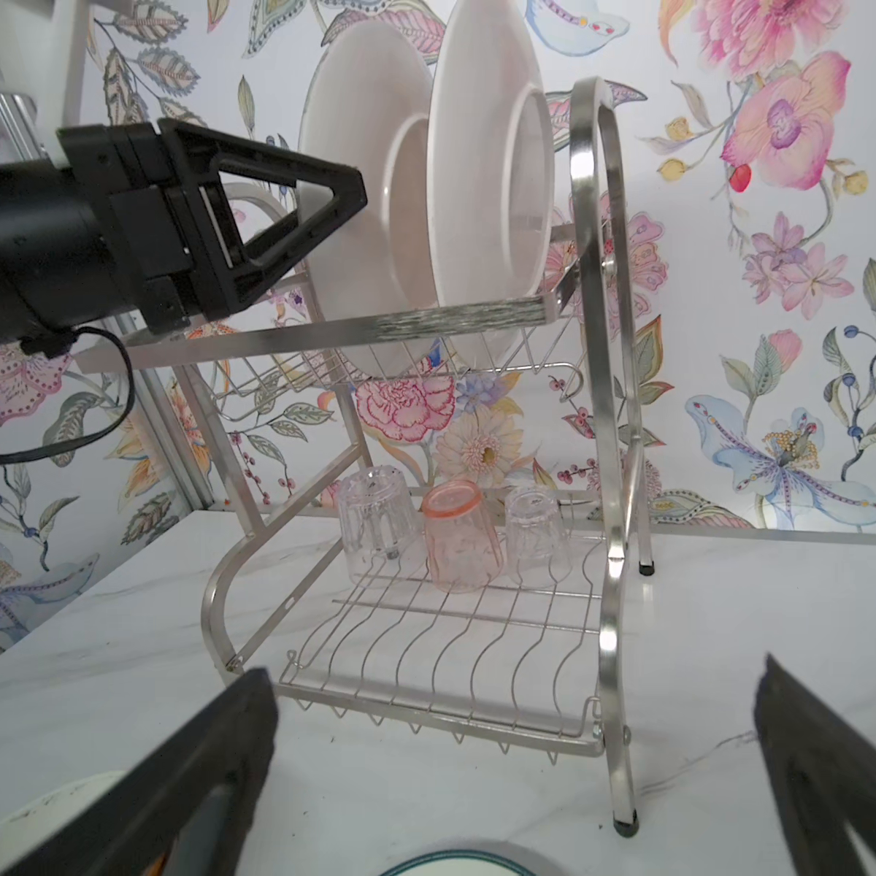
### Say the depth of the white plate at [492, 129].
23.8 cm

### After going 40 cm forward, am I still short of the dish rack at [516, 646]? (Y/N)
N

### Should the gripper go up or down in the onboard camera view so it's aimed squarely at the white plate at [492, 129]?
Up

### Exercise: find the lateral displacement from the fingertips to the dish rack.
Right by 1.0 cm

